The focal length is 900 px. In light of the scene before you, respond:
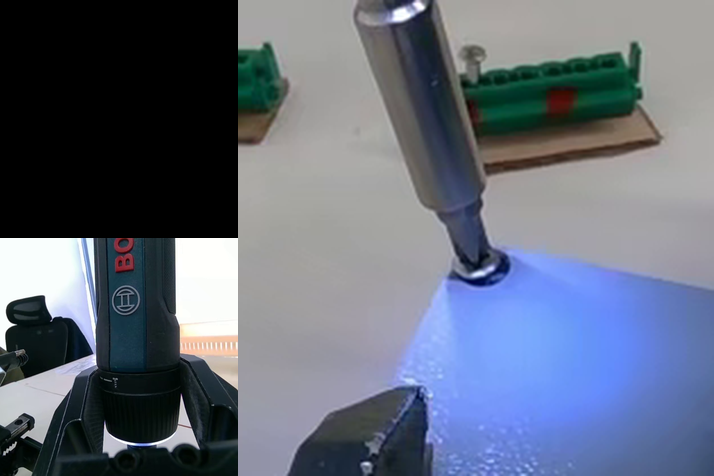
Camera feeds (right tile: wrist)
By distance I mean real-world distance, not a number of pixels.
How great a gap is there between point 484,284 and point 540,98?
4.46 inches

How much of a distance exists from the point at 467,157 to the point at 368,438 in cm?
4.0

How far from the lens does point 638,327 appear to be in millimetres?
116

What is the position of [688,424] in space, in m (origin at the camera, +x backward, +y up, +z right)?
(-0.100, -0.021, 0.024)

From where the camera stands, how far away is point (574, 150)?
224mm

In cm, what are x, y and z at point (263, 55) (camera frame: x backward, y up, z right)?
(-24.1, 4.7, -5.4)

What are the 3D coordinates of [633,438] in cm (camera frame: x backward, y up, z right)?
(-9.9, -2.3, 1.8)

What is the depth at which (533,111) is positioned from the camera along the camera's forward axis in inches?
8.85

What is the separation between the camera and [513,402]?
0.104m

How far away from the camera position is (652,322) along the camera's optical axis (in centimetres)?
11.6

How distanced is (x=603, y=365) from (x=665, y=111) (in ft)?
0.466

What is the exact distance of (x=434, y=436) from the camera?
0.333 ft

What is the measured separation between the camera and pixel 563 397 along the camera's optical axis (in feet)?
0.339

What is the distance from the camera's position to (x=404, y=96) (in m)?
0.099

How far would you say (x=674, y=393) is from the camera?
10.3cm
